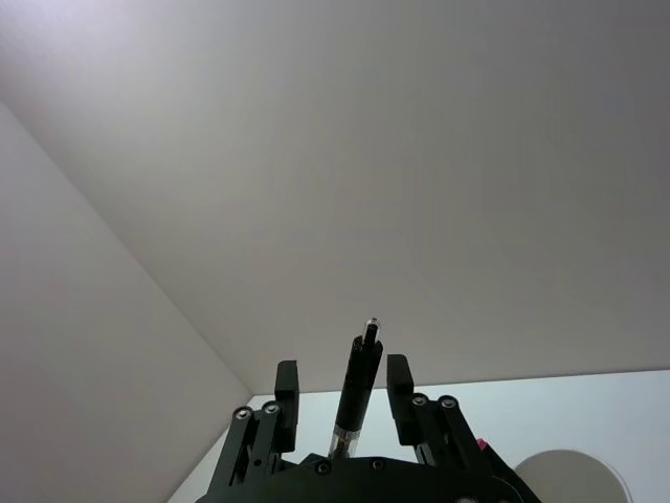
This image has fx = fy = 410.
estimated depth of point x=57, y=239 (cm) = 80
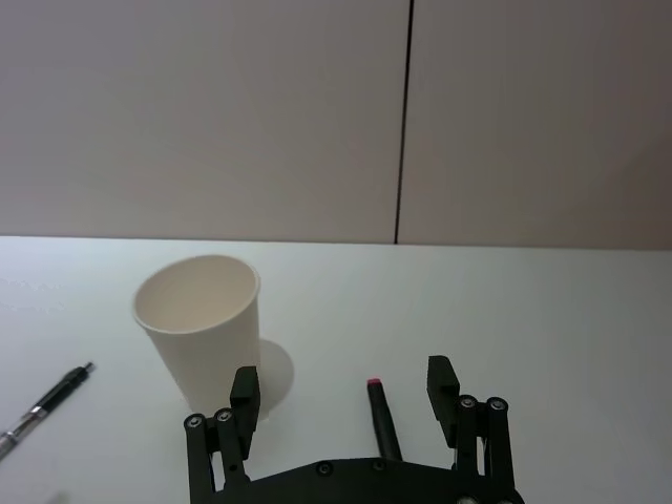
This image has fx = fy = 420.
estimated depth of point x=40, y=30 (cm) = 42
